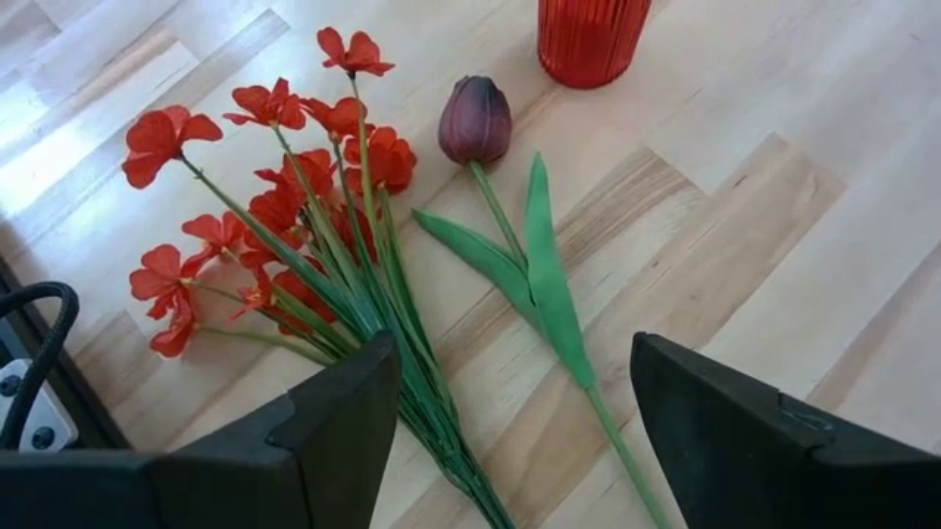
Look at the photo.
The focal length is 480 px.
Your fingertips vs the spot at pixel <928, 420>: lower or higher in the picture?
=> Higher
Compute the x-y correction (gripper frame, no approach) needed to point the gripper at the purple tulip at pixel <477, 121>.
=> 1.0 cm left, then 4.4 cm up
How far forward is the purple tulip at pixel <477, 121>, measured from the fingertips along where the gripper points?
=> About 13.5 cm
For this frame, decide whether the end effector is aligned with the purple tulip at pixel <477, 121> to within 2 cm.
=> Nope
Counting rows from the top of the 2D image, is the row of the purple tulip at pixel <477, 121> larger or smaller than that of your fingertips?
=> Smaller
